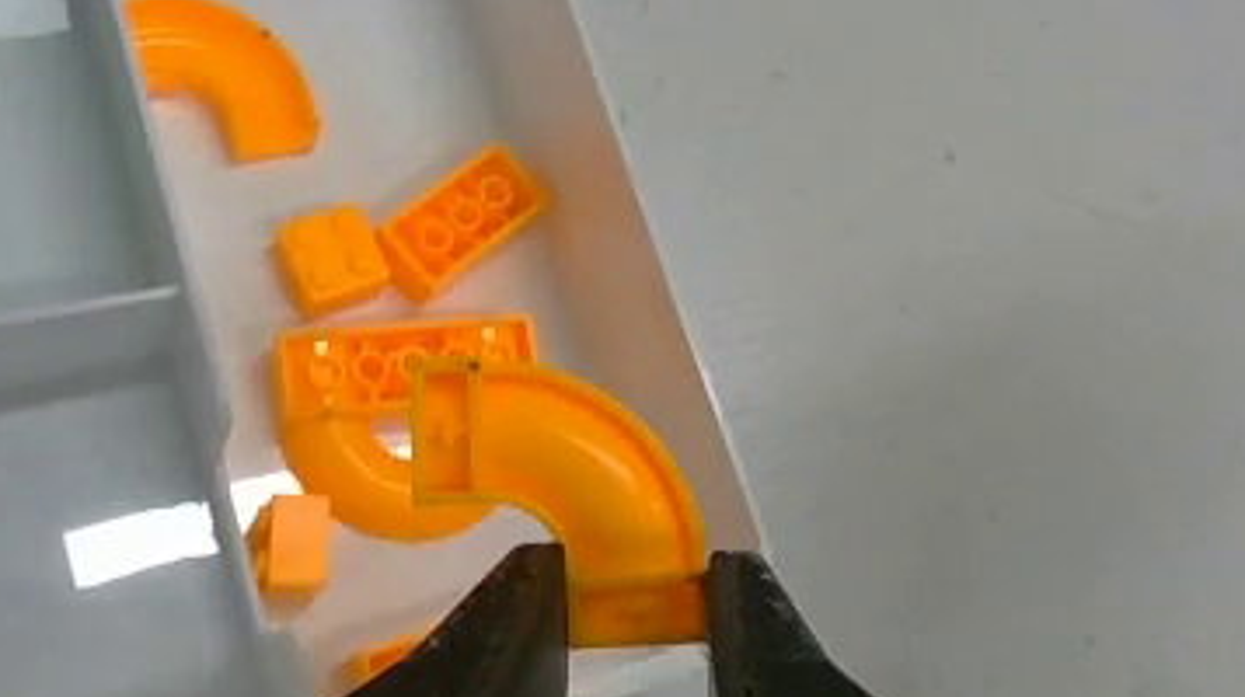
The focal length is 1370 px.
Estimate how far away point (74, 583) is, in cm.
22.6
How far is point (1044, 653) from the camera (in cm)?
30.6
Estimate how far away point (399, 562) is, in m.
0.25
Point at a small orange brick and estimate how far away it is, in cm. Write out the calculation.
Pixel: (329, 252)
Opposite edges: (312, 215), (350, 305)
Size in pixels = √((350 - 312)² + (305 - 215)²) = 98 px
True size ≈ 1.8 cm
Distance from the camera = focal length × true size / size in pixels = 1370 × 1.8 / 98 = 25.2 cm
